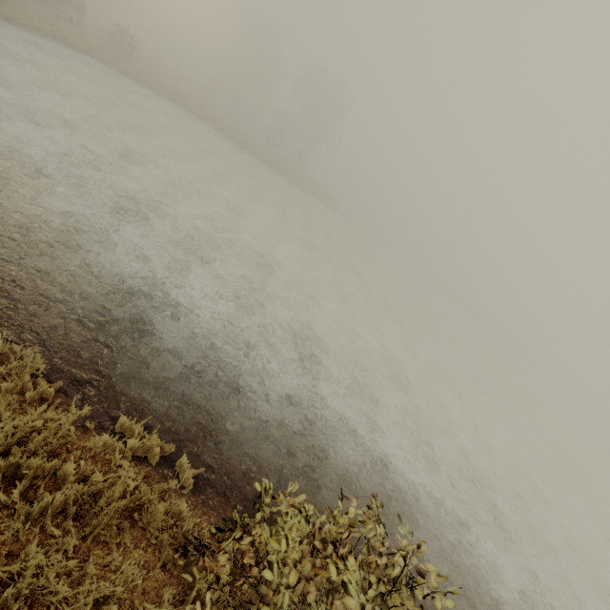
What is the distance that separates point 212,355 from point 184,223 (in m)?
6.68

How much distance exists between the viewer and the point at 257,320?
9.38 m

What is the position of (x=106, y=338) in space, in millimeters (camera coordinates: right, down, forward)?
(-3607, 614, 5535)

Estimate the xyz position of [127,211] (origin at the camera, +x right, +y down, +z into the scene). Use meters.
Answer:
(-5.57, -2.94, 9.56)

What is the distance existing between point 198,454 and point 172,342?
8.17 feet

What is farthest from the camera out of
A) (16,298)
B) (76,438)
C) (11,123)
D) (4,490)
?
(11,123)

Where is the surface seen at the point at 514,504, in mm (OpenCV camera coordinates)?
(7272, 6941, 10602)

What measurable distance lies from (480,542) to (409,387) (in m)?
5.78

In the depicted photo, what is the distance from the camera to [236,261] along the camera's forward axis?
11.8 m

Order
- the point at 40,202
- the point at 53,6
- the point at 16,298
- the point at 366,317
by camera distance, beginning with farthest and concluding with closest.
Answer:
the point at 53,6, the point at 366,317, the point at 40,202, the point at 16,298

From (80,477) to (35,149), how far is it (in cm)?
995

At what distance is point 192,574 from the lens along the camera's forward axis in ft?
11.7

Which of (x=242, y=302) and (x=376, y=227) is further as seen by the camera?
(x=376, y=227)

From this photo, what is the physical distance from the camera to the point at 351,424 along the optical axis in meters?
8.16

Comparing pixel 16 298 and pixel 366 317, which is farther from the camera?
pixel 366 317

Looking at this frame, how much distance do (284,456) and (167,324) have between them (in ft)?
12.4

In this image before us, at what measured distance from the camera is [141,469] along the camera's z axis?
425cm

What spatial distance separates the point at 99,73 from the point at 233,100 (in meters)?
33.8

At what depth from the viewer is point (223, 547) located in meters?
2.98

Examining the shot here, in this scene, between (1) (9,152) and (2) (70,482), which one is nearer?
(2) (70,482)

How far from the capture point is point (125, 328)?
5.99 meters
